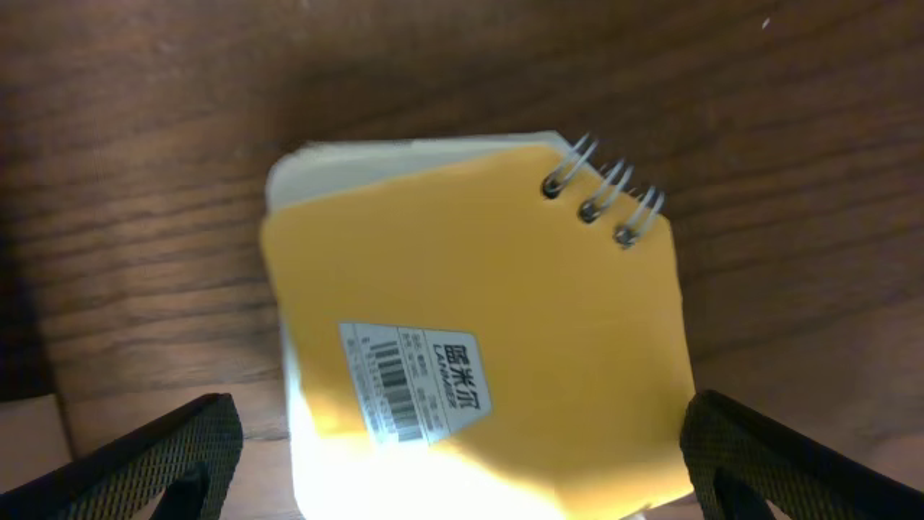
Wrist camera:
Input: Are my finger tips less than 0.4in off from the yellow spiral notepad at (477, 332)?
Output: No
